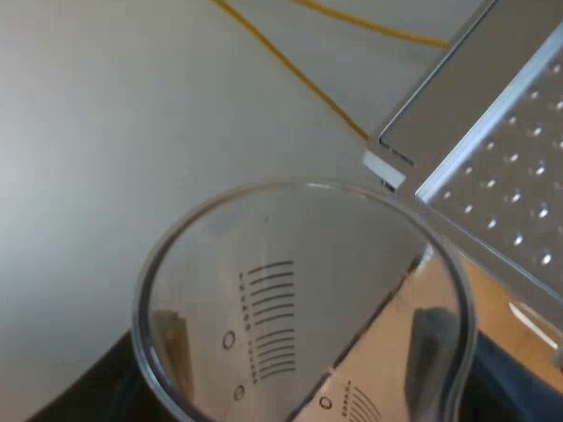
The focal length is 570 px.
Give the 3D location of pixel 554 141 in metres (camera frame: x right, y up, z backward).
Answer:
(0.137, 0.035, -0.289)

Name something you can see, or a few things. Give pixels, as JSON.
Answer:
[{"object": "clear measuring glass", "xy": [296, 297]}]

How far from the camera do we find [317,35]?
0.75 metres

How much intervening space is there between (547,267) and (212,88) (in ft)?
1.90

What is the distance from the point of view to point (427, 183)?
0.33m

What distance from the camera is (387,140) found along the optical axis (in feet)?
1.23

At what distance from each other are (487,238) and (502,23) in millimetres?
142

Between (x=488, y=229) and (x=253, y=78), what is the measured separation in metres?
0.54

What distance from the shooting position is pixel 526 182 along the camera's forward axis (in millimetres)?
289

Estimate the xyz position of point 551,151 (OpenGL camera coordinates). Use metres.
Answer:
(0.135, 0.030, -0.288)

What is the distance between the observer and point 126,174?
0.77m

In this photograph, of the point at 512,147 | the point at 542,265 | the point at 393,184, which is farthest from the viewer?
the point at 393,184

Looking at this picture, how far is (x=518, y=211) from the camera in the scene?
285 mm

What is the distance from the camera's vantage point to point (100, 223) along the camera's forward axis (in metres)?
0.78

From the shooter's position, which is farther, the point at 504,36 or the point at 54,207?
the point at 54,207

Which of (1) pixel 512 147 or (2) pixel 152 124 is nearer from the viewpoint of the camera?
(1) pixel 512 147

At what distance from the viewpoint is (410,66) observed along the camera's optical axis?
0.78 meters

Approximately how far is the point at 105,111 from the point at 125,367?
70.4 cm
